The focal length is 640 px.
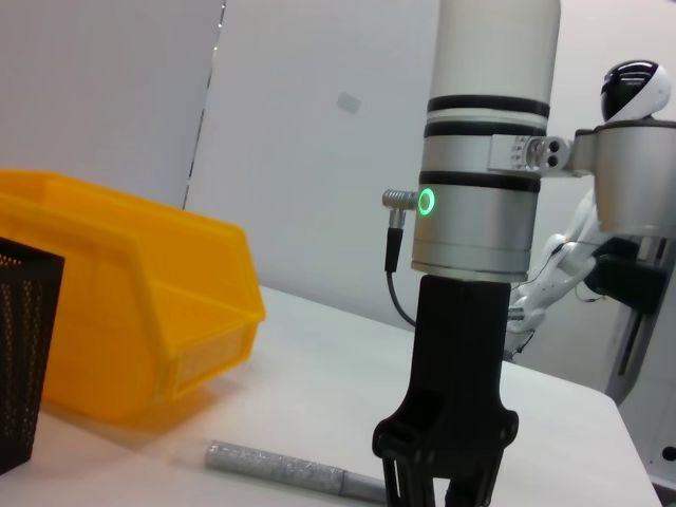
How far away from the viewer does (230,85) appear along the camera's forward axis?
0.874 metres

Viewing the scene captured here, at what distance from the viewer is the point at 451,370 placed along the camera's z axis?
0.961 feet

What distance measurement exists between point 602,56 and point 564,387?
1.827 m

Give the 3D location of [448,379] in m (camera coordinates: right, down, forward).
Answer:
(0.053, 0.056, 0.294)

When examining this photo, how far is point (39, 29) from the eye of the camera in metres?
0.577

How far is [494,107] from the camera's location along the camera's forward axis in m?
0.279

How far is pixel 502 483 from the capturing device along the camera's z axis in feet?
1.471

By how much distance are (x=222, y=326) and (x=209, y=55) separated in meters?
0.538

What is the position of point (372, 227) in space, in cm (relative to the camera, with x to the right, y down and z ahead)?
(5.4, -3.8, 85.5)

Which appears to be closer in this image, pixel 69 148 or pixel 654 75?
pixel 69 148

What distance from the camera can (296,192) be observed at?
2.862 feet

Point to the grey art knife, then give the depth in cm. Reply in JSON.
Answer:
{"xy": [282, 469], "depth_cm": 37.3}

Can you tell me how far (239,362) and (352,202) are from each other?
1.394ft

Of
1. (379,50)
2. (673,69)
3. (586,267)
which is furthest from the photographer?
(673,69)

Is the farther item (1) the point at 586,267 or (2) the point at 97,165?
(1) the point at 586,267

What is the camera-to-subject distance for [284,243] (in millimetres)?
884

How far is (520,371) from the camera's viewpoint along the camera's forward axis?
2.447ft

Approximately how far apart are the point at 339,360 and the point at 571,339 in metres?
1.762
